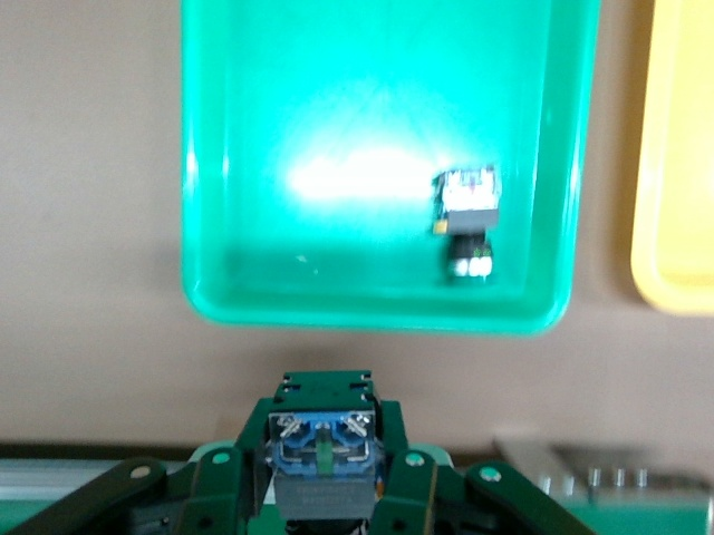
I need to know if point [103, 341] is closer than 21 inches to the camera. Answer yes or no. Yes
How far is the button @ [322, 457] from me, looking through this camera? In inches, please. Digits only. 5.2
What's the distance to point [322, 422] from the camera position? In inches, please. Digits only. 5.2
How far away does point [228, 175] sit from the point where this was shot? In inches, please. Digits only. 11.4
dist point [111, 177] to the button @ [322, 457]? In inches, please. Digits only. 9.9
Along the viewing direction, how far away is point [111, 177]? In inches, please. Digits only. 11.4
how far away is point [195, 64] from point [479, 44]
In inches, please. Digits only. 7.1
Measure the straight-line distance from point [228, 175] to point [103, 341]. In inches, please. Digits only. 5.9
